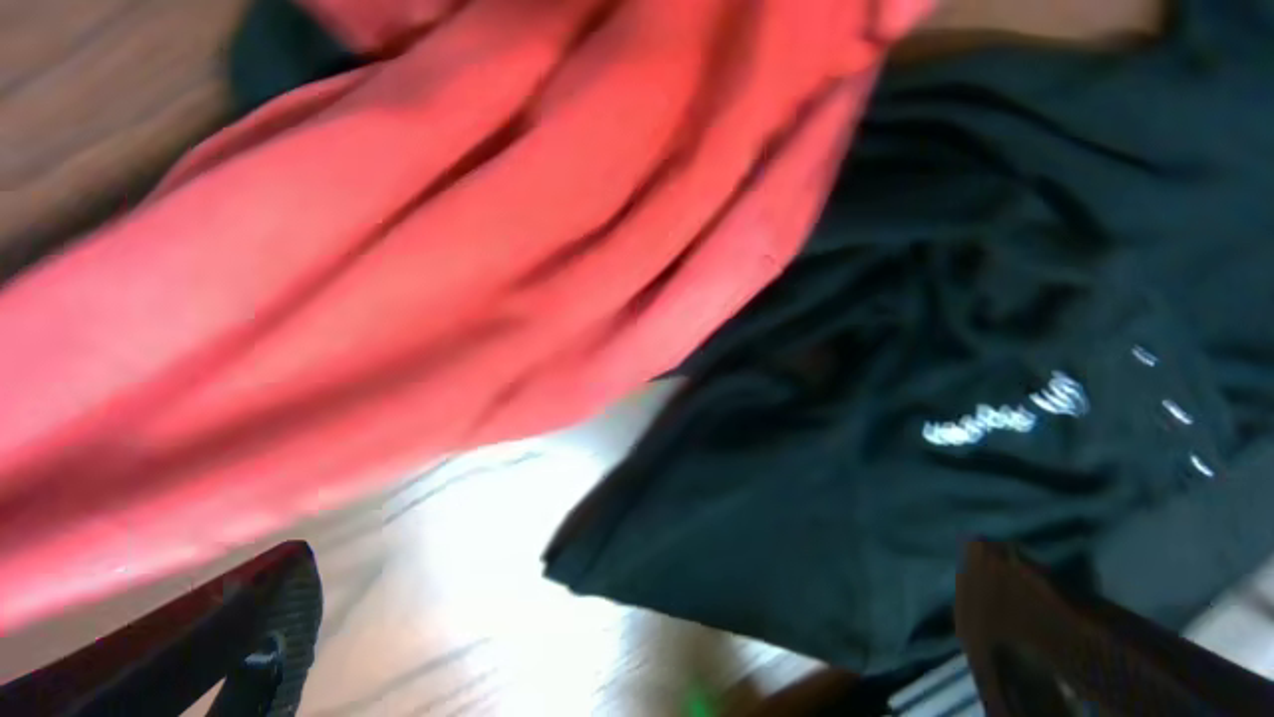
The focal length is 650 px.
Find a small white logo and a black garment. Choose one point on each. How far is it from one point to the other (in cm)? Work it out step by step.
Small white logo: at (1060, 399), depth: about 29.7 cm
Black garment: at (988, 377), depth: about 29.2 cm
Gap across the image: about 3.8 cm
Depth gap = 29.7 - 29.2 = 0.5 cm
Total distance = sqrt(gap across the image^2 + depth gap^2) = sqrt(3.8^2 + 0.5^2) = 3.8 cm
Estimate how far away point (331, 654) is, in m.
0.304
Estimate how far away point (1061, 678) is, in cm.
7.1
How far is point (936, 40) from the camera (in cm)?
26.6
